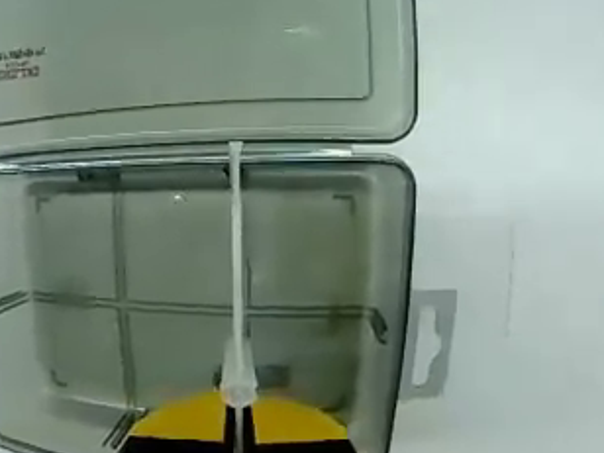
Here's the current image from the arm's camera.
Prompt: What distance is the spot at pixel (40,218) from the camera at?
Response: That's 6.2 inches.

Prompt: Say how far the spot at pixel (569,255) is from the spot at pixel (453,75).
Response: Best guess: 3.9 inches.

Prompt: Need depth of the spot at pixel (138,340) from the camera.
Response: Somewhere near 6.5 inches.

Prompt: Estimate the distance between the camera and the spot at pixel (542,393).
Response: 6.9 inches from the camera.

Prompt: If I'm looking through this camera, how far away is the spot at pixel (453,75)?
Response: About 6.2 inches from the camera.

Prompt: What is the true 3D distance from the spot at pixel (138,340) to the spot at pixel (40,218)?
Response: That's roughly 2.8 inches.

